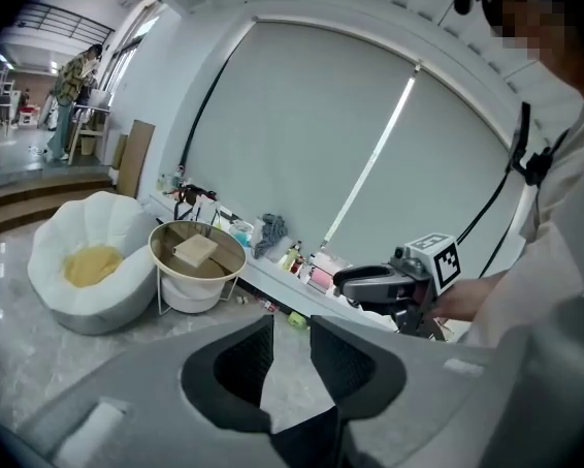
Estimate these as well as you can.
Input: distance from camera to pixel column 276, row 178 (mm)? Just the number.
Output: 1267
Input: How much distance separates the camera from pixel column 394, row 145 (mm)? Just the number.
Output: 984
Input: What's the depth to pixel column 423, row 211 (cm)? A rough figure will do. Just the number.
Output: 102
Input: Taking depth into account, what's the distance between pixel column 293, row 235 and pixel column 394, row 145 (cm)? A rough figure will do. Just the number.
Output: 110
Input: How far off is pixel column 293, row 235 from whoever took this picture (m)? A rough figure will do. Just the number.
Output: 1.33
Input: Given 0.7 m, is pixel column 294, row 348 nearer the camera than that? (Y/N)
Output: N
